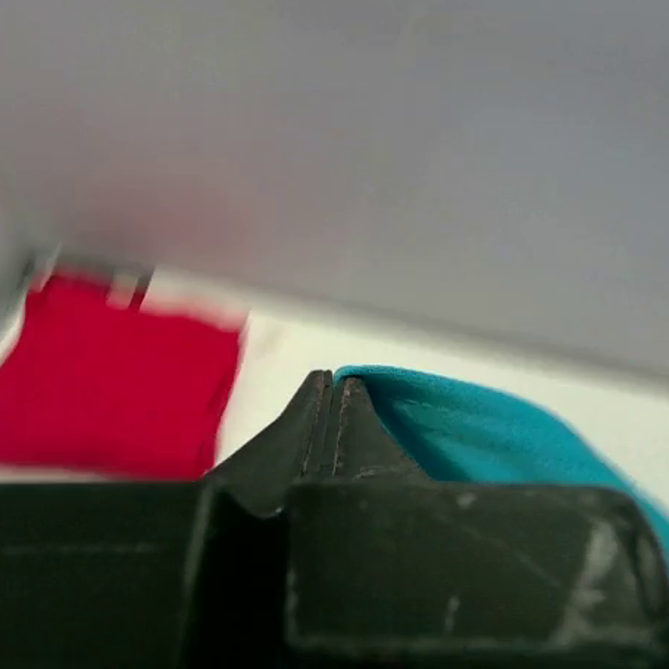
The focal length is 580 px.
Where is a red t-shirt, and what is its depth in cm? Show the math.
Position in the image: (105, 390)
Edges: (3, 361), (229, 395)
Apparent size = √((229 − 3)² + (395 − 361)²) = 229 px
True size ≈ 22.2 cm
Depth = focal length × true size ÷ apparent size = 580 × 22.2 ÷ 229 = 56.2 cm
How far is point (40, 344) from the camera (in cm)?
57.7
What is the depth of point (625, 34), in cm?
43.0
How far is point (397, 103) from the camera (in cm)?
48.8
